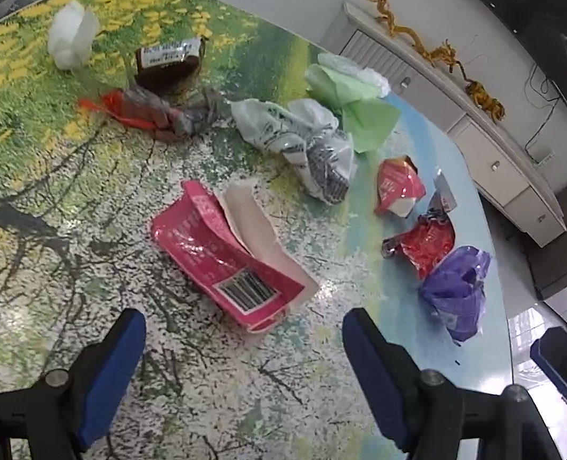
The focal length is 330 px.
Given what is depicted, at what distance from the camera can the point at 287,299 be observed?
142 mm

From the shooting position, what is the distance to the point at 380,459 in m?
0.141

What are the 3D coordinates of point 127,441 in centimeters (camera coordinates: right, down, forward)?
(-5.7, 8.3, 9.6)

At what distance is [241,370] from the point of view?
136mm

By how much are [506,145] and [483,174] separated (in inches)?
7.70

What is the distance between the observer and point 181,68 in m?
0.175

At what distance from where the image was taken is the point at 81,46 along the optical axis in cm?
15.8

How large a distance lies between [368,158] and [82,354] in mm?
268

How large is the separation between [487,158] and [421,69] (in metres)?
0.564

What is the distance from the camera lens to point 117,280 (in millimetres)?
129

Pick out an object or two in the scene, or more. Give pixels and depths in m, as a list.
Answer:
- white printed bag (303,141): 0.183 m
- torn pink packet (233,258): 0.143 m
- purple bag (457,289): 0.188 m

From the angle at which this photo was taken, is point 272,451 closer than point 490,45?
Yes

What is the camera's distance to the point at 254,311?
135mm

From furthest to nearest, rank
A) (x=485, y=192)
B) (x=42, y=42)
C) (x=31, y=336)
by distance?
(x=485, y=192)
(x=42, y=42)
(x=31, y=336)

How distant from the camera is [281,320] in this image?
6.25 inches

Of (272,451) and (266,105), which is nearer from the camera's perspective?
(272,451)

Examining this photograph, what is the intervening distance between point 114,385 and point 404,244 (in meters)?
0.196

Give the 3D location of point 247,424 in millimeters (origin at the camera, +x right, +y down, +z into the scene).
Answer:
(-13, 84, 123)
